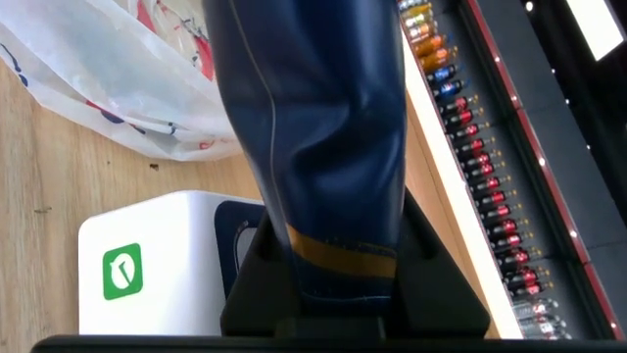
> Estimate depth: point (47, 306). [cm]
The camera is separated from point (47, 306) by 12.9 centimeters.
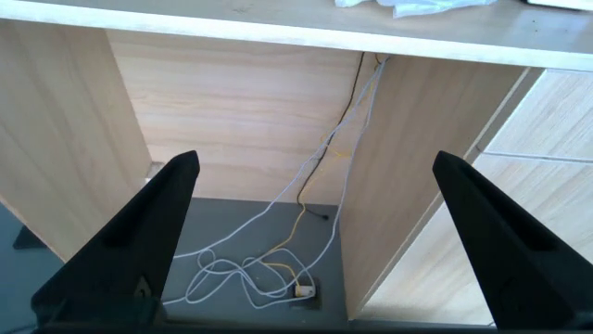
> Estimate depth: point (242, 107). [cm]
The camera is separated from point (242, 107) by 102.2 centimeters.
